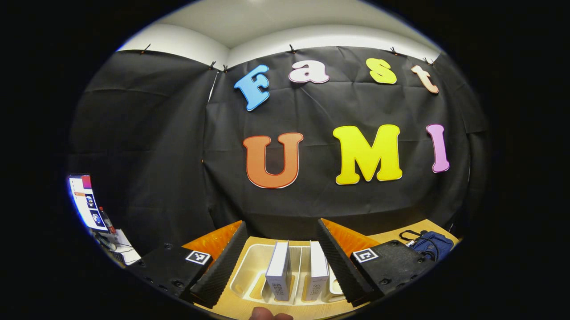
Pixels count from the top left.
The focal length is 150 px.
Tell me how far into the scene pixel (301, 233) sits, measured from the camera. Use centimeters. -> 62.9 cm.
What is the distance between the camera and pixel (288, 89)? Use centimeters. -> 63.2 cm.
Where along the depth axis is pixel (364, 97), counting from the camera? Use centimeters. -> 53.6 cm.
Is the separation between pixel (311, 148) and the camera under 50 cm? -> No.
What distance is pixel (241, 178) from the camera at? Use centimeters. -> 69.1 cm.
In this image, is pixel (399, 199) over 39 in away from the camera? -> No.
